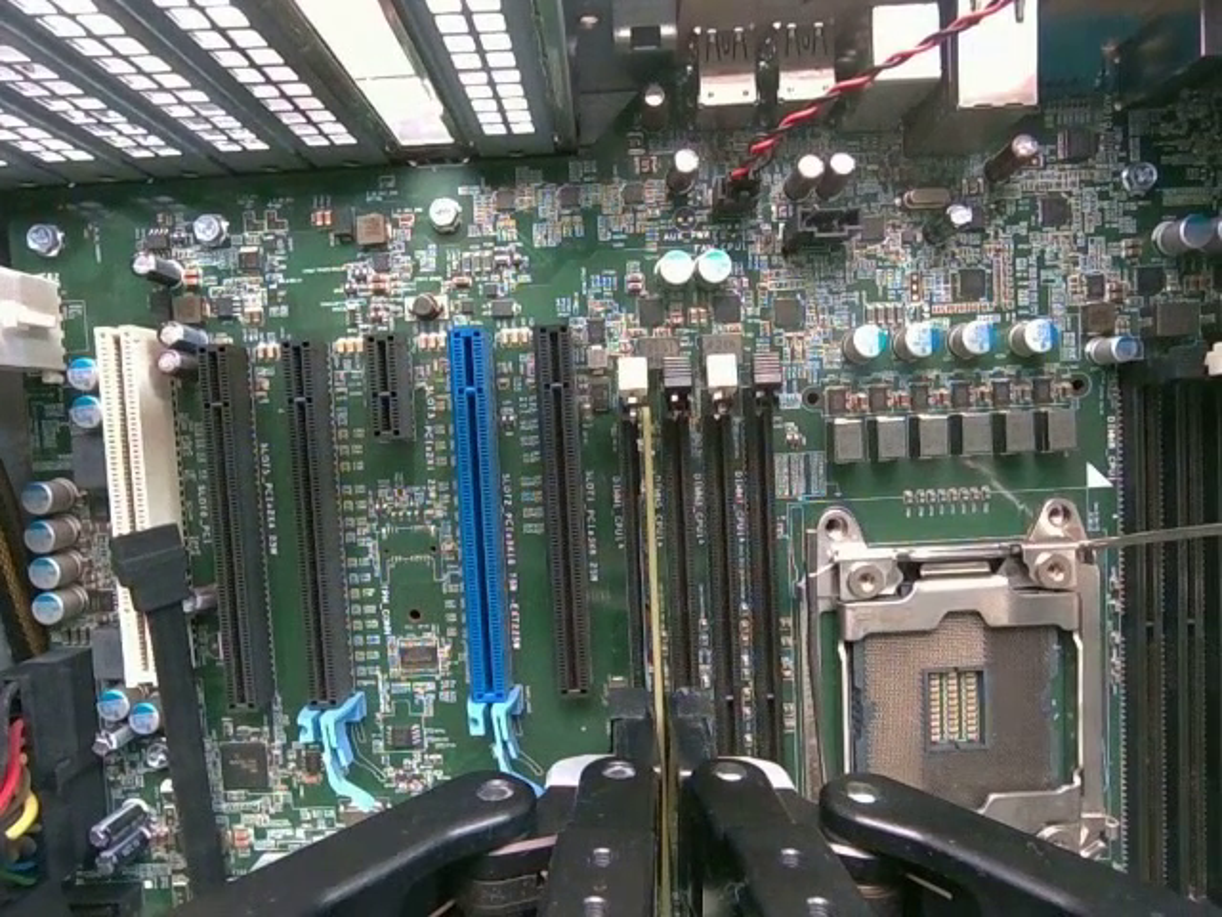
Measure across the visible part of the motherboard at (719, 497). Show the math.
Actual span ≈ 26.6 cm
Endpoints: (49, 532), (1120, 477)
Span in the image = √((1120 - 49)² + (532 - 477)²) = 1072 px
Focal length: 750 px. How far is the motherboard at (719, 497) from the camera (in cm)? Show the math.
Distance = focal length · actual span / span in the image = 750 · 26.6 / 1072 = 18.6 cm
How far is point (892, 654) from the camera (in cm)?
18.6
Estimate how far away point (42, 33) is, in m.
0.120
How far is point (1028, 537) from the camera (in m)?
0.186
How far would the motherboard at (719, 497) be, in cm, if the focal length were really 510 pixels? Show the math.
Distance = focal length · actual span / span in the image = 510 · 26.6 / 1072 = 12.7 cm
